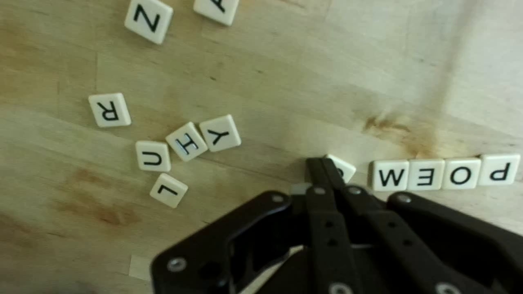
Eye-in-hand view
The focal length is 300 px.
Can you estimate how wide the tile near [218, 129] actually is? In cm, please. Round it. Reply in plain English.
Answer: In reality, the tile near [218, 129] is 2 cm wide.
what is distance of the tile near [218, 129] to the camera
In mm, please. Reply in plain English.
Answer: The range from the camera to the tile near [218, 129] is 166 mm.
